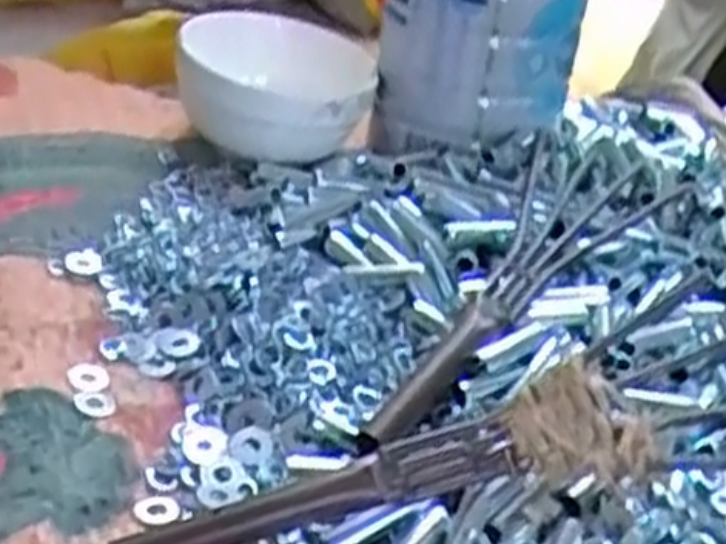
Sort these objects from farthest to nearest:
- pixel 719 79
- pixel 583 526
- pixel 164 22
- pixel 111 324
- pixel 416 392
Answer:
1. pixel 719 79
2. pixel 164 22
3. pixel 111 324
4. pixel 416 392
5. pixel 583 526

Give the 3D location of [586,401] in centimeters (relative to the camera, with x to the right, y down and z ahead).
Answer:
(9.0, 5.2, 47.1)

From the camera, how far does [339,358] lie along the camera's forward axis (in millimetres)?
537

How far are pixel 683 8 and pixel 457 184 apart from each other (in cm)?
95.8

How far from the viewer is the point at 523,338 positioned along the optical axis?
1.786 feet

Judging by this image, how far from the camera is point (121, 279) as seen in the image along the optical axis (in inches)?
23.26

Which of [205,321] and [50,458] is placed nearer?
[50,458]

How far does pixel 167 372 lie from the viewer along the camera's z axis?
0.537m

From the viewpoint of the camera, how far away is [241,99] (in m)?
0.687

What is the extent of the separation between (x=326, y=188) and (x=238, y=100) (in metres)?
0.080

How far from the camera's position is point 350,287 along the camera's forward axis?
0.580 m

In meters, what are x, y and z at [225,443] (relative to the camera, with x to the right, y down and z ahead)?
(-0.060, 0.075, 0.498)

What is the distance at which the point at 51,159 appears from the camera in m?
0.663

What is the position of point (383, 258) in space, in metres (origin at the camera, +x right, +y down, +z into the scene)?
(0.010, -0.007, 0.599)

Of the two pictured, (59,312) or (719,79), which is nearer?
(59,312)

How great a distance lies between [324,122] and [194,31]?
10.0 centimetres

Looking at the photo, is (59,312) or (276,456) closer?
(276,456)

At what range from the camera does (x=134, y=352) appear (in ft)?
1.788

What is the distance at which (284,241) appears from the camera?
623 millimetres

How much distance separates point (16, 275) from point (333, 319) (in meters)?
0.161

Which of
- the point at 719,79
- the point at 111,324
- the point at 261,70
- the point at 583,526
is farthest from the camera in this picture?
the point at 719,79

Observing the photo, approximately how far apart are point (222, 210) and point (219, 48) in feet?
0.354

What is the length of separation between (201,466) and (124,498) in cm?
3.8
